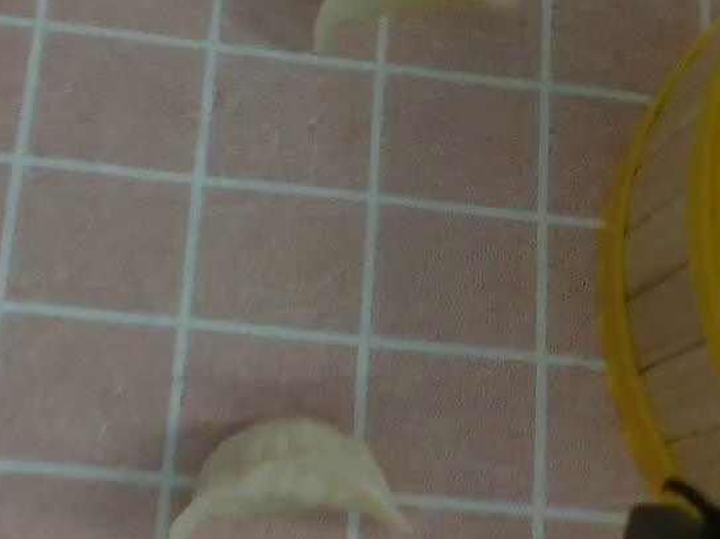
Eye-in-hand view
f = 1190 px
Operator: Let me know the depth of the surface at <466, 137>. Use m.
Robot: It's 0.339 m away.
Operator: How much distance lies between the surface at <96, 175> and the surface at <362, 23>, point to point (m)?
Robot: roughly 0.089 m
Operator: Based on this photo, what's the distance between the surface at <512, 30> and the surface at <99, 341> (m)?
Robot: approx 0.150 m
